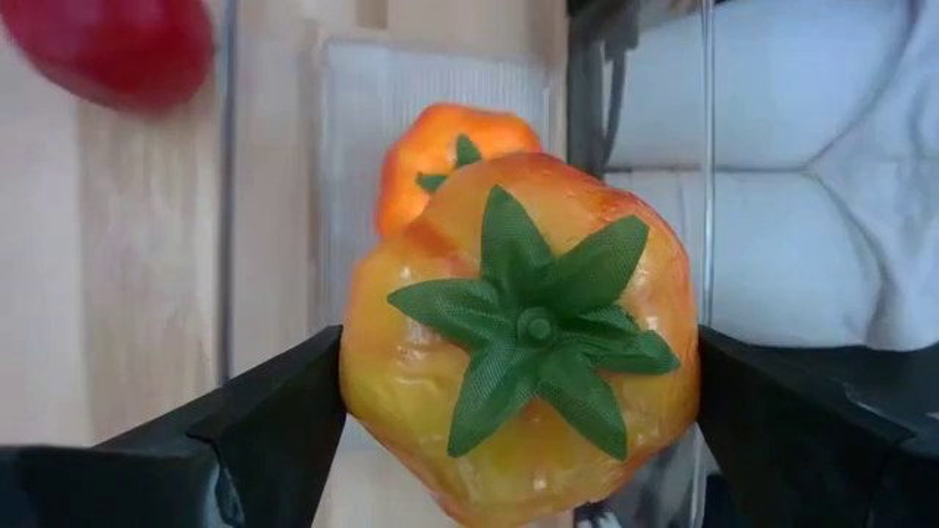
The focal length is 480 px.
(1) If the orange tomato at 421,154 were slid to the red tomato at 122,50, which way would it move in the image, down or up?
a. up
b. down
Solution: a
(2) With respect to the camera, is the red tomato at 122,50 moved farther or closer when it's brought to the green leafy cap at 536,320?
a. closer
b. farther
Solution: a
(3) For the orange tomato at 421,154 to reach the green leafy cap at 536,320, which depth direction relative to the camera is needed: farther or closer?
a. farther
b. closer
Solution: b
(4) Is the orange tomato at 421,154 currently to the right of your hand?
a. No
b. Yes
Solution: a
(5) Moving the red tomato at 122,50 horizontally to reach the green leafy cap at 536,320: right or left?
a. right
b. left
Solution: a
(6) The orange tomato at 421,154 stays where it is. Does the green leafy cap at 536,320 need to move up or down in the image to get there?
a. up
b. down
Solution: a
